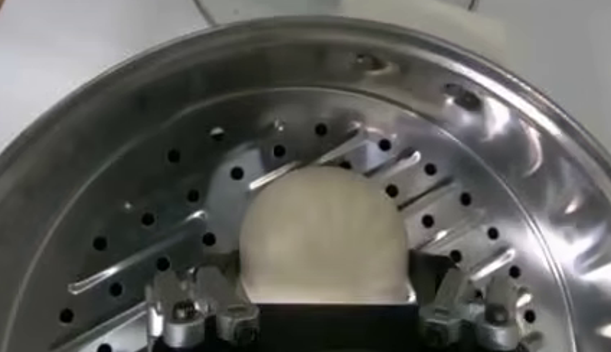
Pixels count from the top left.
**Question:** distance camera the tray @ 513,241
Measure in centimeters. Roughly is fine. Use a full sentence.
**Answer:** The tray @ 513,241 sits 25 cm from the camera.

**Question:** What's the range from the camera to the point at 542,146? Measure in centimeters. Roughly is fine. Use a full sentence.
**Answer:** Looking through the camera, the point at 542,146 is about 20 cm away.

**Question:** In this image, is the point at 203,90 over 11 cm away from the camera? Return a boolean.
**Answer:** True

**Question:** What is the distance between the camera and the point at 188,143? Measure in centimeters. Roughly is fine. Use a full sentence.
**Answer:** The distance from the camera to the point at 188,143 is 24 cm.

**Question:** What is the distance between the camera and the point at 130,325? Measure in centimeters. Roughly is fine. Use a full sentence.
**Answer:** The z-distance from the camera to the point at 130,325 is 23 cm.

